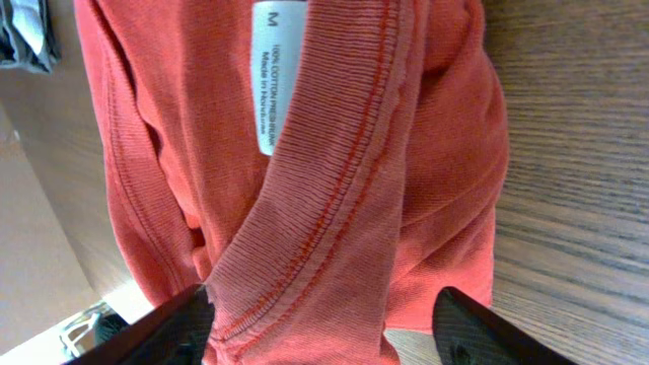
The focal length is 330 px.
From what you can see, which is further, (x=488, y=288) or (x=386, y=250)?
(x=488, y=288)

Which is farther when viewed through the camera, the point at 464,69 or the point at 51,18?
the point at 51,18

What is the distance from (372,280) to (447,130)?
1.89 inches

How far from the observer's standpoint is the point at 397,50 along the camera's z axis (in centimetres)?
7.8

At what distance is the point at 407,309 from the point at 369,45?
3.60 inches

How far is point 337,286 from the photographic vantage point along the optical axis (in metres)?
0.095

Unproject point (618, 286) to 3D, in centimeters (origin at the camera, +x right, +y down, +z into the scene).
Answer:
(9.8, 3.5, 10.8)

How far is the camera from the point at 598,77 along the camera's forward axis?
0.303 feet

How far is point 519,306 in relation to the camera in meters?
0.132

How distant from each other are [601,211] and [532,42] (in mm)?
58

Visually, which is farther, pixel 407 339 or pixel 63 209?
pixel 63 209

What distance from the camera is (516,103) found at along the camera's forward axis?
10.7 centimetres

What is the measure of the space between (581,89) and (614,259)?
0.185 ft

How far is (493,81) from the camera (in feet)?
0.309

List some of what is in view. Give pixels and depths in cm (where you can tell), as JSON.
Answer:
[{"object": "white neck tag", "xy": [269, 75]}, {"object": "ribbed collar", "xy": [335, 204], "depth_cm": 8.8}]

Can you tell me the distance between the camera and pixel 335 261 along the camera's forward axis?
3.65 inches

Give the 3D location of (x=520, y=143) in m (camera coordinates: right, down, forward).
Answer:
(0.067, -0.013, 0.110)

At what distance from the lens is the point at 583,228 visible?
10.8cm
